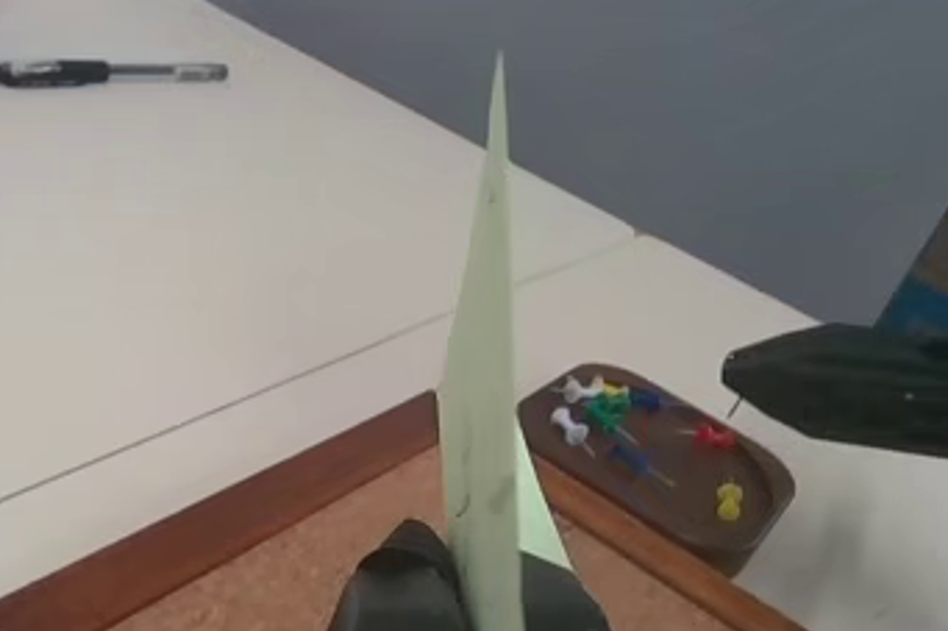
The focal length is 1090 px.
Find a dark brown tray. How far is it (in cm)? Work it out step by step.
Location: (676, 498)
Edges: (545, 386), (769, 526)
Apparent size = √((769 - 545)² + (526 - 386)²) = 264 px
Real size ≈ 8.7 cm
Distance from the camera = focal length · real size / apparent size = 1090 · 8.7 / 264 = 35.9 cm
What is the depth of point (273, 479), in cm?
27.8
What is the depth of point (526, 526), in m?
0.084
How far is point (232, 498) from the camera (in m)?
0.266
